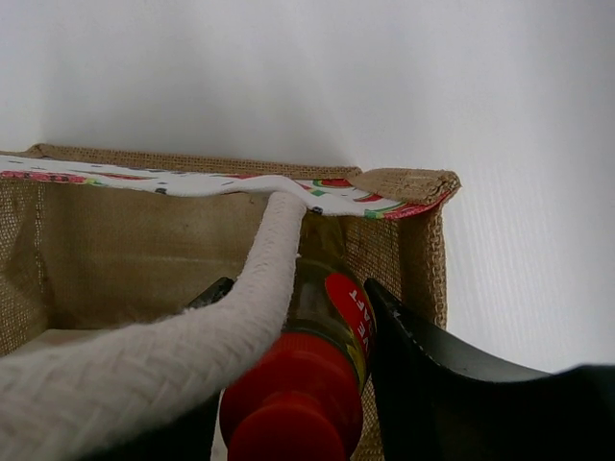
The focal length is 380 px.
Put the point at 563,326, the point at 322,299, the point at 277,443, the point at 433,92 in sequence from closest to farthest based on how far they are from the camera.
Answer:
the point at 277,443 < the point at 322,299 < the point at 433,92 < the point at 563,326

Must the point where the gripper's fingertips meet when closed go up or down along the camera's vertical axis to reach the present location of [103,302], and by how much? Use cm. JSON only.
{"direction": "down", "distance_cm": 2.6}

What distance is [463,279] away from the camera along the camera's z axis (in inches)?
10.89

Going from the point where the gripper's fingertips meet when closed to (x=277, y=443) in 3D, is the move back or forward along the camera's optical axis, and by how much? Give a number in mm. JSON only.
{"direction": "back", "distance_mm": 88}

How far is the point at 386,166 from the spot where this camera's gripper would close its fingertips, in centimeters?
14.5

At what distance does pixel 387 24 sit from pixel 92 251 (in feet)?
0.828

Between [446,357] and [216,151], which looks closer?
[446,357]

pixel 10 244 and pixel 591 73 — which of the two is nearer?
pixel 10 244

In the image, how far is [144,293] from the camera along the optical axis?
0.257 metres

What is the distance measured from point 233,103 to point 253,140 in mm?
28

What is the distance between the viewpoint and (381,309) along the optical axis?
4.44 inches

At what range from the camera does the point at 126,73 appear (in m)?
0.246

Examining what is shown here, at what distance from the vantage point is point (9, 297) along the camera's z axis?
188 millimetres

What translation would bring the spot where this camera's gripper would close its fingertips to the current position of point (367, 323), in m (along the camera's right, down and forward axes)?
(0.020, 0.004, -0.046)

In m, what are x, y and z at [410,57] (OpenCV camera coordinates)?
(0.071, -0.121, 0.257)

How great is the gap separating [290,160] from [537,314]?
21.8 centimetres

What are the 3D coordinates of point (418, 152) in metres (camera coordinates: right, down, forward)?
(0.078, -0.057, 0.264)

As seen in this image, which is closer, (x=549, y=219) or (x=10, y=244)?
(x=10, y=244)

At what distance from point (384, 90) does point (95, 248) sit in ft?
0.738

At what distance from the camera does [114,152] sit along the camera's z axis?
24.8 centimetres

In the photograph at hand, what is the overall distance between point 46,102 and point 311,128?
17.6 centimetres

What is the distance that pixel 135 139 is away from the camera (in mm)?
251

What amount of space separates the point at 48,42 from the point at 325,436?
29.3 centimetres

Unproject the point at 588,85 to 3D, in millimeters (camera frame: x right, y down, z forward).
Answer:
(201, -106, 267)

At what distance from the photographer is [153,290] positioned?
25.8cm

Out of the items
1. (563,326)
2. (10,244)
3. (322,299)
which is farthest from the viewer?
(563,326)

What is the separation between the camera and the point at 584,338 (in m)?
0.287
